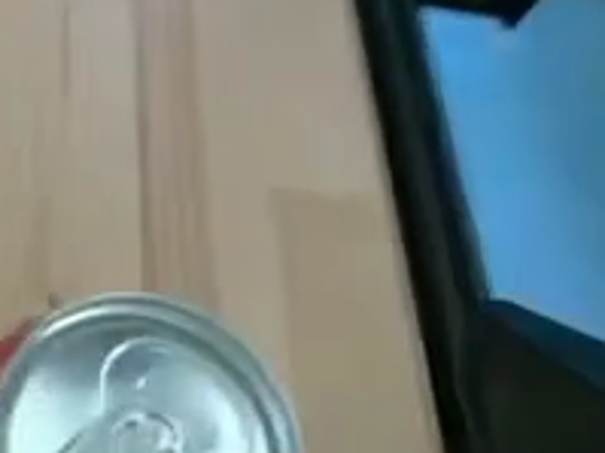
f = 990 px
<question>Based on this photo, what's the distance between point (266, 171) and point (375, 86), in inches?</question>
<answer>2.8 inches</answer>
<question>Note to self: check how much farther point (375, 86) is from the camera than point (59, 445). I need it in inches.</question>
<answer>10.0 inches</answer>
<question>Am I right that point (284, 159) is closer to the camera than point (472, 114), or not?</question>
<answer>Yes</answer>
